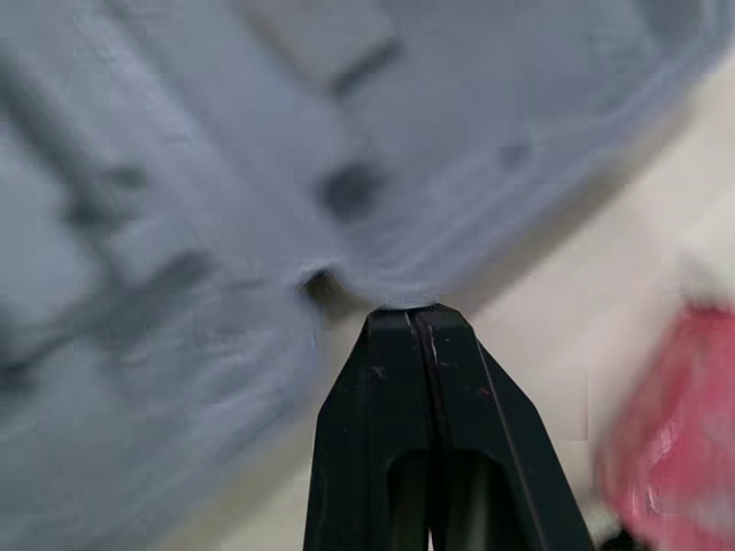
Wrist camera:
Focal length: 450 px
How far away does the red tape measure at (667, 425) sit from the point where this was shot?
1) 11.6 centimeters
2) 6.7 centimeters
1)
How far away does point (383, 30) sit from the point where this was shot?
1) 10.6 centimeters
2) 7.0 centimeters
1)
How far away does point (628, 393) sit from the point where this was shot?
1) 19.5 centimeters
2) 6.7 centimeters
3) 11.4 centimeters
3)
